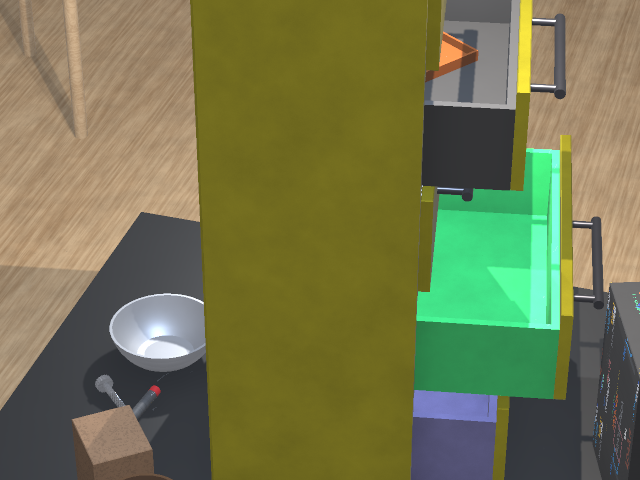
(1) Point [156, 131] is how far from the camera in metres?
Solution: 3.75
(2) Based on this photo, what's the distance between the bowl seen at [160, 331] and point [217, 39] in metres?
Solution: 0.59
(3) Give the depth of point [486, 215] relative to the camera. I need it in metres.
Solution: 2.09
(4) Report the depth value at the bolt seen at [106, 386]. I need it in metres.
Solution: 2.03
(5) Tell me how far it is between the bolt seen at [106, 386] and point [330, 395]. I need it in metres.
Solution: 0.33
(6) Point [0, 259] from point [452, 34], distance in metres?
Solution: 1.62
